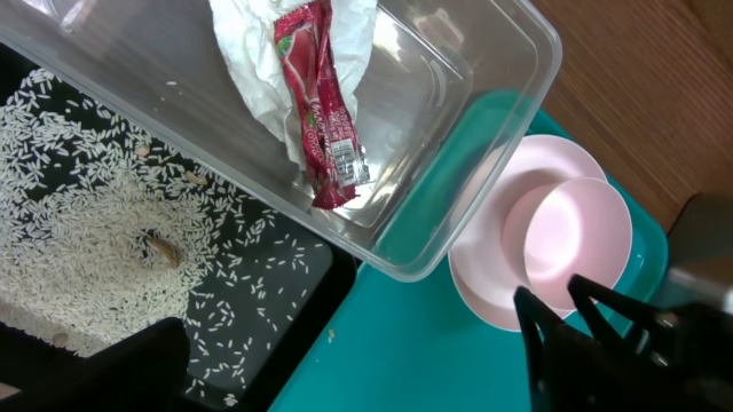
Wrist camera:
> Does the white napkin seen at <245, 17> lie left or right of the jaws?
left
> How far away does the white napkin seen at <245, 17> sit from the point where this was shot?
roughly 9.4 inches
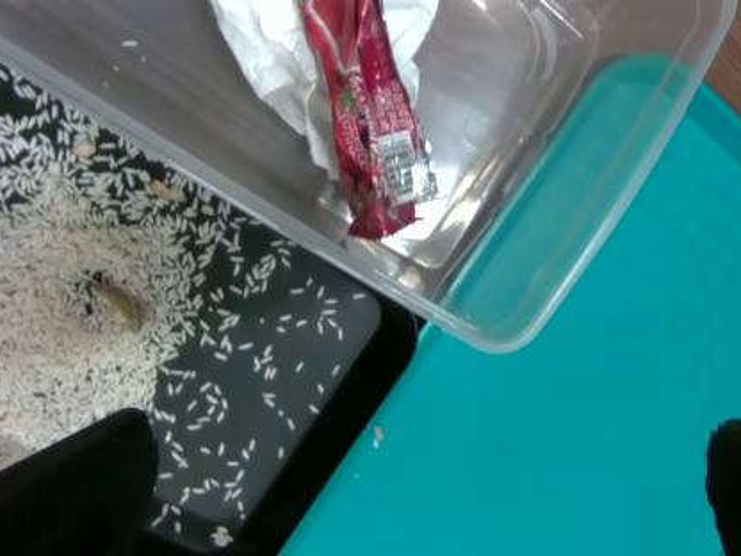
> Does the teal tray seen at <727, 318> lie left or right of the jaws?
right
> How far away does the teal tray seen at <727, 318> sit from the point where this was shot?
roughly 15.0 inches
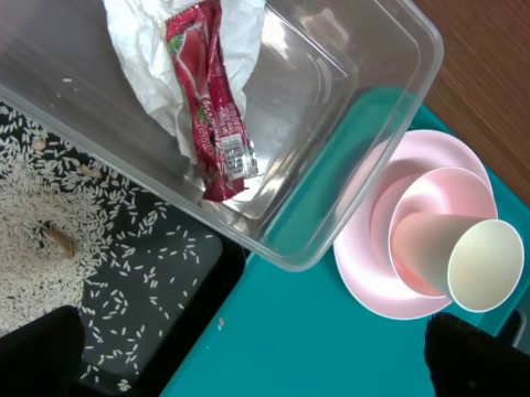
> Does the red sauce packet seen at <212, 145> lie left or right of the jaws?
left
> How far away does the small cup seen at <459, 249> sit from the point where this was shot?
roughly 11.2 inches
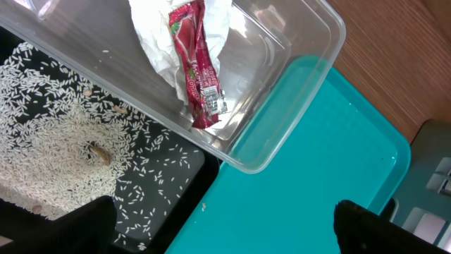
> Does the white napkin seen at <151, 10> lie left or right of the jaws?
left
> How far away does the teal tray seen at <342, 159> sit from the point where this was shot?
roughly 15.0 inches
